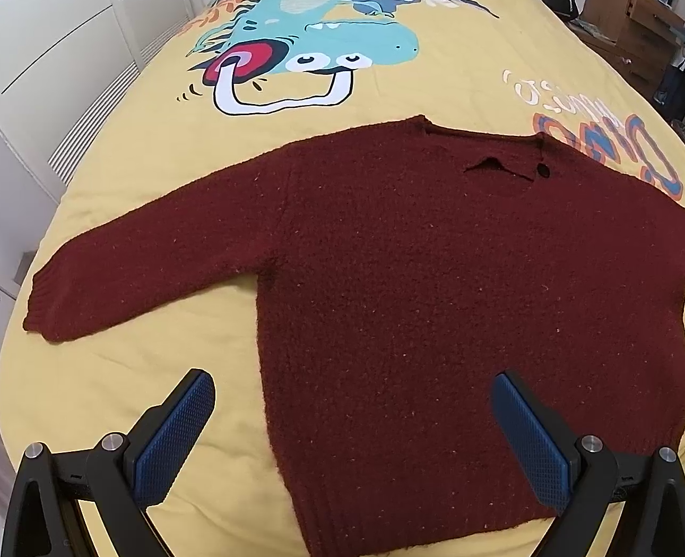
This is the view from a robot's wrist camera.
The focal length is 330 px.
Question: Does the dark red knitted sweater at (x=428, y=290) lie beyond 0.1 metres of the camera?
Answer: yes

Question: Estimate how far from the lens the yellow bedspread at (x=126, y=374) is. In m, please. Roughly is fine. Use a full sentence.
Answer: Measured from the camera, the yellow bedspread at (x=126, y=374) is 0.28 metres away.

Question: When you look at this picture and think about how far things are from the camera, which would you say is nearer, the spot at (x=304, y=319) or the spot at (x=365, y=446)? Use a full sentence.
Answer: Of the spot at (x=304, y=319) and the spot at (x=365, y=446), the camera is closer to the spot at (x=365, y=446).

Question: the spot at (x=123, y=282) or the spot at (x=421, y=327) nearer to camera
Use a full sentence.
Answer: Of the spot at (x=123, y=282) and the spot at (x=421, y=327), the one in front from the camera's view is the spot at (x=421, y=327).

